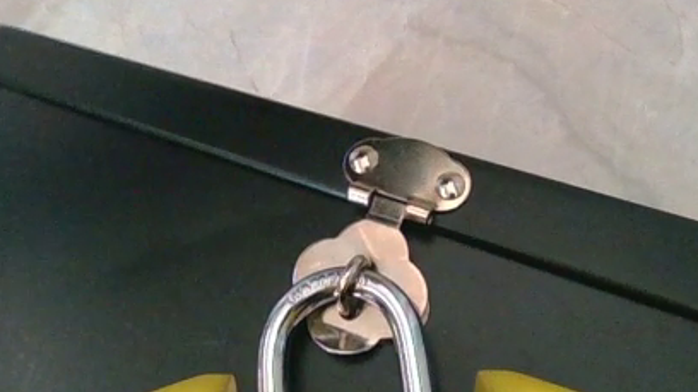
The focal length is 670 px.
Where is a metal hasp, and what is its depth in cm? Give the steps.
Pixel: (404, 178)
Edge pixels: (349, 180), (471, 180)
Apparent span = 471 - 349 = 122 px
True span ~ 2.1 cm
Distance = focal length * true span / apparent span = 670 * 2.1 / 122 = 11.5 cm
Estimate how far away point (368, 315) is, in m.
0.106
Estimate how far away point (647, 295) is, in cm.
10.2
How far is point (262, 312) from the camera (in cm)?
11.6
